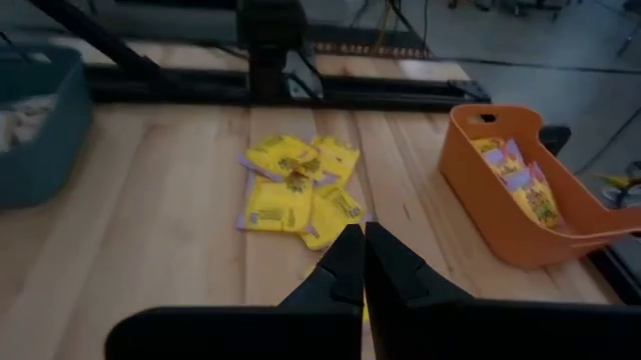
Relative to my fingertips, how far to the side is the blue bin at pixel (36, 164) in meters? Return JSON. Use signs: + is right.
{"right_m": -0.278}
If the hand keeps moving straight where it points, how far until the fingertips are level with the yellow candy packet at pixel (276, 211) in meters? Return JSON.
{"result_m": 0.218}
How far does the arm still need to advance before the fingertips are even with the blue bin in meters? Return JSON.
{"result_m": 0.189}
